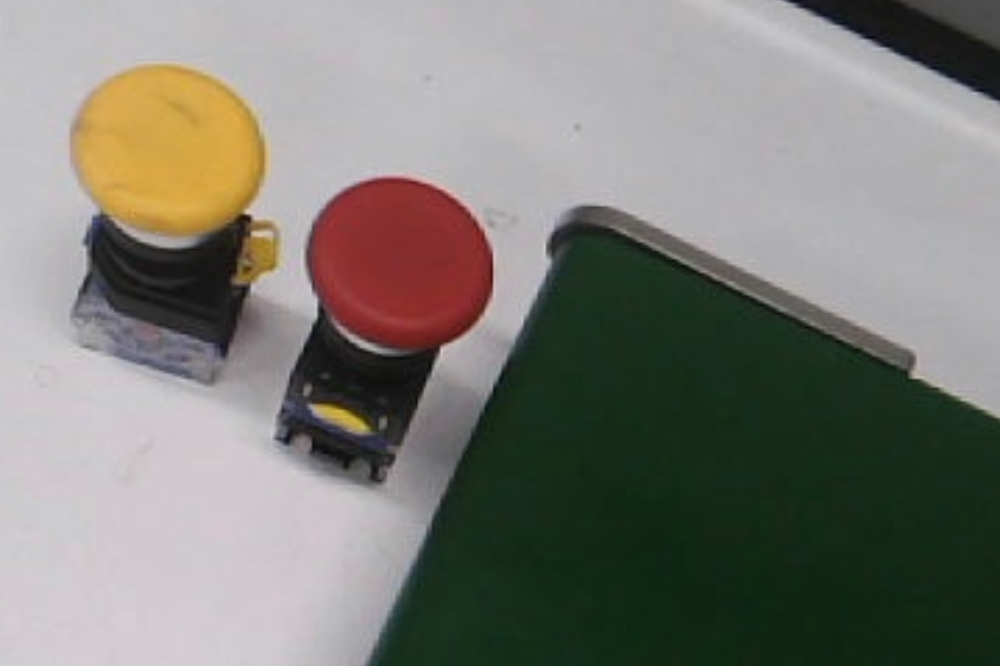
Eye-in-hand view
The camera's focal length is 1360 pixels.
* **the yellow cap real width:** 3.7 cm
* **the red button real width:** 3.7 cm
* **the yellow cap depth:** 27.1 cm
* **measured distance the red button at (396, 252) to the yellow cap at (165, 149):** 5.0 cm
